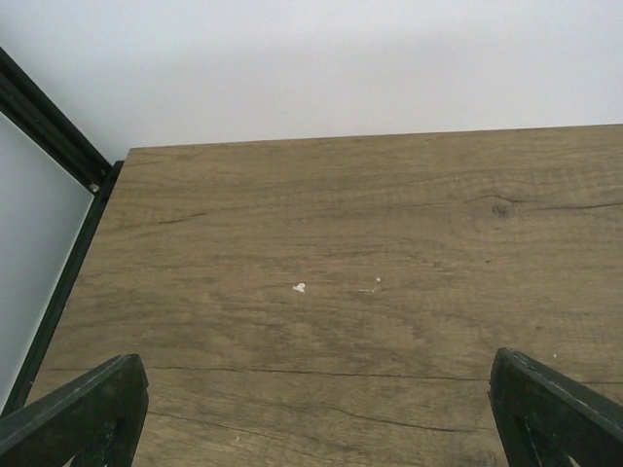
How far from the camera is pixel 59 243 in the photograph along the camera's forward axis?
41.3 cm

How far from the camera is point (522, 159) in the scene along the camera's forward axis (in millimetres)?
339

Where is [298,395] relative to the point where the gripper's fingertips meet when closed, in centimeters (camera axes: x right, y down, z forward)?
(-1.3, 7.8, 17.5)

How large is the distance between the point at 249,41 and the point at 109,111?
0.176 m

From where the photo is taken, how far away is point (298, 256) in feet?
1.067

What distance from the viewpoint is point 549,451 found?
7.8 cm

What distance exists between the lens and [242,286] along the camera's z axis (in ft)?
1.048

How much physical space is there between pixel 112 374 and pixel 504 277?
280 mm

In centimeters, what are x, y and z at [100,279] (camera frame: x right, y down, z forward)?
(-19.6, 3.9, 34.5)

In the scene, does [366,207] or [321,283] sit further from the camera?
[366,207]

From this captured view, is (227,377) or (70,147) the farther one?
(70,147)

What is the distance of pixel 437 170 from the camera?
348 millimetres

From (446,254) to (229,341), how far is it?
0.185 m

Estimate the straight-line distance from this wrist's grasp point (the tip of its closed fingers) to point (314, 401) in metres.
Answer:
0.189

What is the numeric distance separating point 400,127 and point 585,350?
0.783ft

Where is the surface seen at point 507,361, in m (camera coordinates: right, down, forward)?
(0.044, 0.028, 0.086)

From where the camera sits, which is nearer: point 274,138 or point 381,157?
point 381,157

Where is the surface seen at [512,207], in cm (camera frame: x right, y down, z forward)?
(16.5, -2.4, 31.7)

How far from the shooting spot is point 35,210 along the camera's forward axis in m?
0.384

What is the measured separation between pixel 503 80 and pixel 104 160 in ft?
1.398

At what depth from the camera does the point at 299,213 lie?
0.347m

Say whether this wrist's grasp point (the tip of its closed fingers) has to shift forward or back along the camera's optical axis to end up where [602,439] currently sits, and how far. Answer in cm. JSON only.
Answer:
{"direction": "back", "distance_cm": 3.6}

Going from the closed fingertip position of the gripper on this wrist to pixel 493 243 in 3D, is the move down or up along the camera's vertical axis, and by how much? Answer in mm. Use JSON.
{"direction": "up", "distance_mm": 29}

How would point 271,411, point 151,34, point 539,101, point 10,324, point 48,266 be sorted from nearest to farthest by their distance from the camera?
1. point 271,411
2. point 151,34
3. point 539,101
4. point 10,324
5. point 48,266

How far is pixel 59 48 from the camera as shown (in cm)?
32.2

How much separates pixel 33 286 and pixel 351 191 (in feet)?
1.088

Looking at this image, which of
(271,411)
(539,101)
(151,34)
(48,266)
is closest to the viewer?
(271,411)
